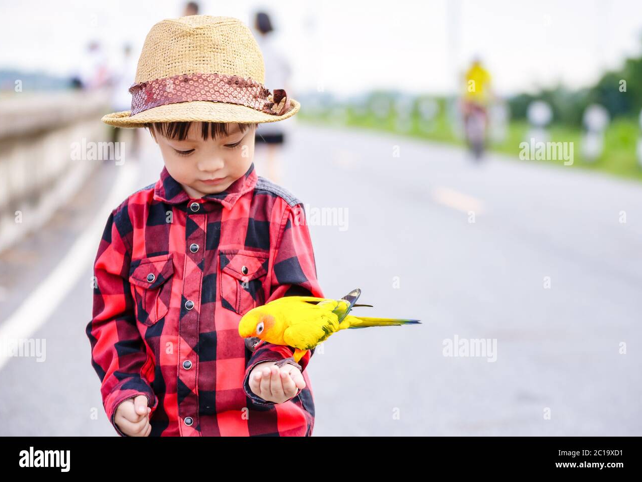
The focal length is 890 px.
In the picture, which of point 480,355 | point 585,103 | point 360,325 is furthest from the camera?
point 585,103

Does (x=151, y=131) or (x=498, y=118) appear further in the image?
(x=498, y=118)

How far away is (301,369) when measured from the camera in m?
2.13

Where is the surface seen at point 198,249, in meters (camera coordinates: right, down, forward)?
(-0.30, 0.02, 2.19)

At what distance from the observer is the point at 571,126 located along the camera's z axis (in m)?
30.0

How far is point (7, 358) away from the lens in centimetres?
531

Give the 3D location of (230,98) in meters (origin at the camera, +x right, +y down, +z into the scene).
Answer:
(-0.21, -0.34, 2.10)

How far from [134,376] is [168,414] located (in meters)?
0.12

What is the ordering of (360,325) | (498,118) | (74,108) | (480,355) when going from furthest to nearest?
(498,118), (74,108), (480,355), (360,325)

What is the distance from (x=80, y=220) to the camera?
10032 mm

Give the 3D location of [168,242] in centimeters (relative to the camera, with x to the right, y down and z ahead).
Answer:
(-38, 0, 221)

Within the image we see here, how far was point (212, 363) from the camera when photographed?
7.05 feet

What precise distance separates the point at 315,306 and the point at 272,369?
0.56 ft

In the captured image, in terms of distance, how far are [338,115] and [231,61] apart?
48.3 metres

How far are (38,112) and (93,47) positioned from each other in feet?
29.7

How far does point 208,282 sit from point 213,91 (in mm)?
457

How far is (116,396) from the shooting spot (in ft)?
6.96

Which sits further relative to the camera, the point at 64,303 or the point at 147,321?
the point at 64,303

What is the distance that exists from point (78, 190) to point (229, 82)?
35.9 feet

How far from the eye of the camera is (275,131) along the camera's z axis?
10.1 meters

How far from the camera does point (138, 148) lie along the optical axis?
17.6m

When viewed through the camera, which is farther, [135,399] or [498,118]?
[498,118]

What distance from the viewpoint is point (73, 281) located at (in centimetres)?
724
